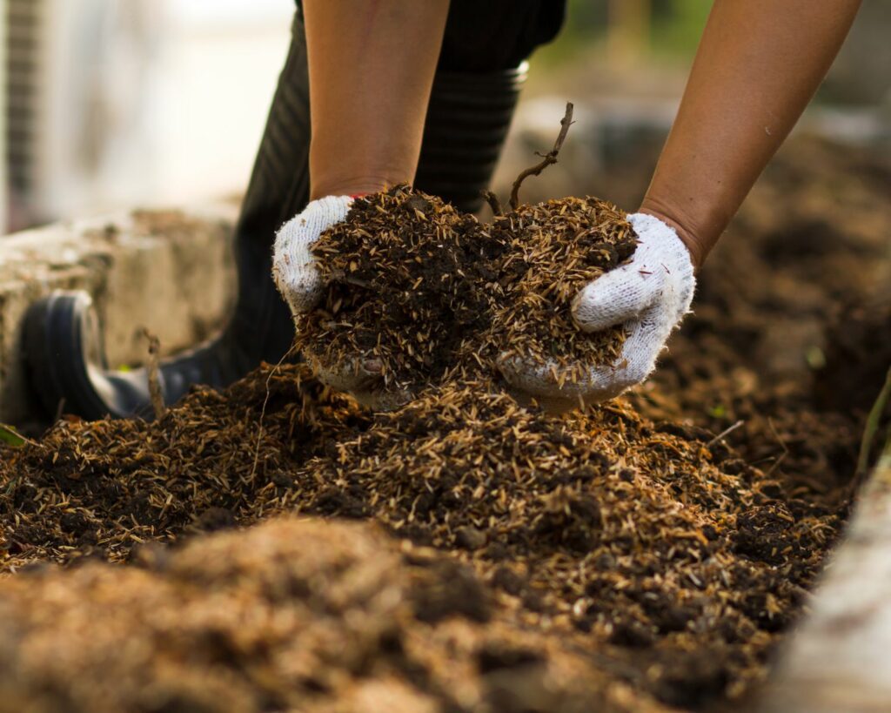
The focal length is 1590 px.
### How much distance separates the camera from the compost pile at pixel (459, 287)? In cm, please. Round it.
91 cm

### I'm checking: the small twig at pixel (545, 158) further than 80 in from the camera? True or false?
false

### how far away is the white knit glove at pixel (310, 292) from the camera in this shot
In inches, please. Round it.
36 in

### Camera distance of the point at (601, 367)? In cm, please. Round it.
90 cm

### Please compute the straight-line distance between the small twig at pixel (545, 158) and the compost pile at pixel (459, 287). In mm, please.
107 mm

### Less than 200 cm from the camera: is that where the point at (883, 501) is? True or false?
true

